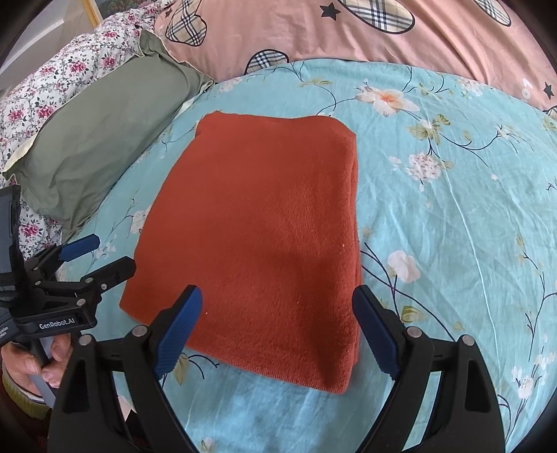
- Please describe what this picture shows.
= A black gripper with blue-tipped jaws is positioned over a folded rust-orange garment on a light blue floral sheet, with patterned fabrics and a grey-green cushion or cloth around it.
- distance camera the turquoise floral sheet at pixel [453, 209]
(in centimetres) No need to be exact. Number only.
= 17
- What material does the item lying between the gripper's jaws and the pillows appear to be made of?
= Soft knitted fabric
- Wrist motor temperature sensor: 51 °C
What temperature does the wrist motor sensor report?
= 51 °C
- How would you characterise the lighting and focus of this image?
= The scene is evenly and brightly lit, and the image is in clear focus.
